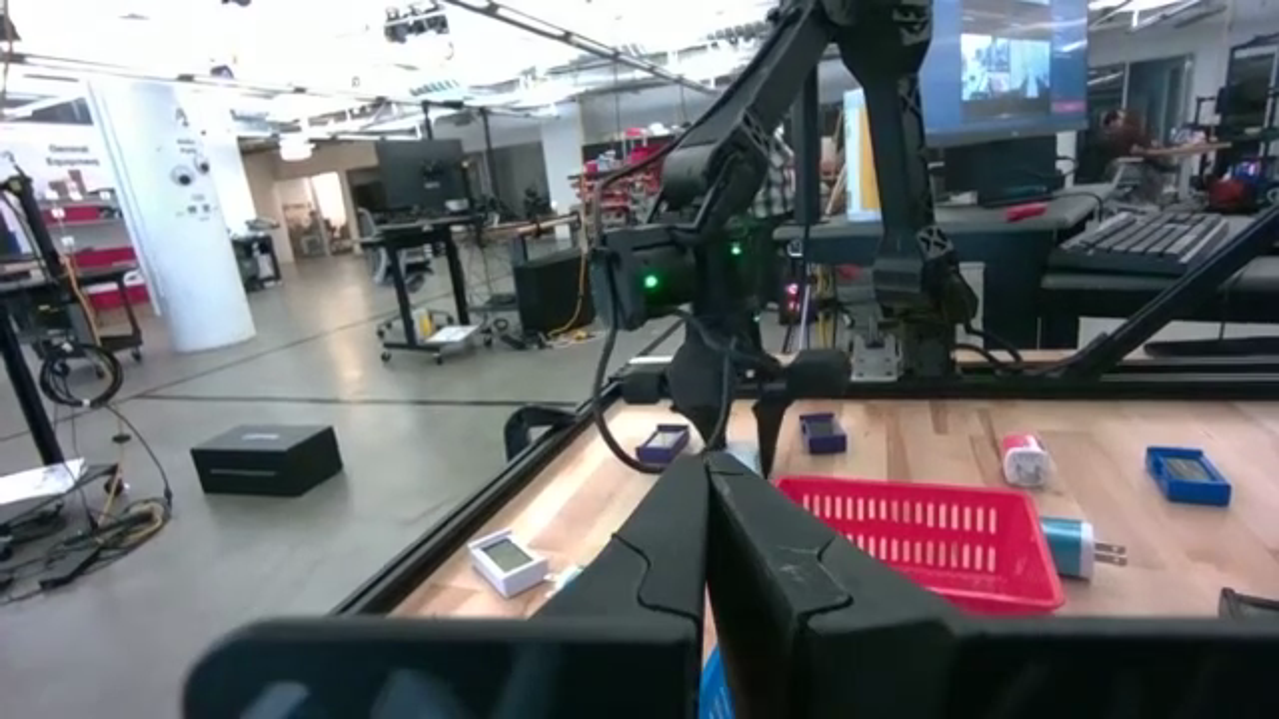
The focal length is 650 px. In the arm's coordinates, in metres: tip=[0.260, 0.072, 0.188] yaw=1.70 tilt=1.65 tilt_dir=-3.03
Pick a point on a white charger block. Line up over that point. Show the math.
White charger block: pixel (508, 566)
Going straight down, the gripper lands: below the picture
Gap right in the picture ≈ -0.131 m
Gap up in the picture ≈ 0.295 m
Picture right, in the arm's axes = (cos(yaw), sin(yaw)) = (cos(1.70), sin(1.70)) = (-0.129, 0.992)
Picture up, in the arm's axes = (-sin(yaw), cos(yaw)) = (-0.992, -0.129)
Move = gap right · picture right + gap up · picture up = -0.131 · (-0.129, 0.992) + 0.295 · (-0.992, -0.129) = (-0.276, -0.168) m
Target = tip + move = (0.260, 0.072) + (-0.276, -0.168) = (-0.016, -0.096) m
Length of the move = √((-0.276)² + (-0.168)²) = 0.323 m
Lined up before the move (within 0.02 m)? 0.323 ≥ 0.02, so no
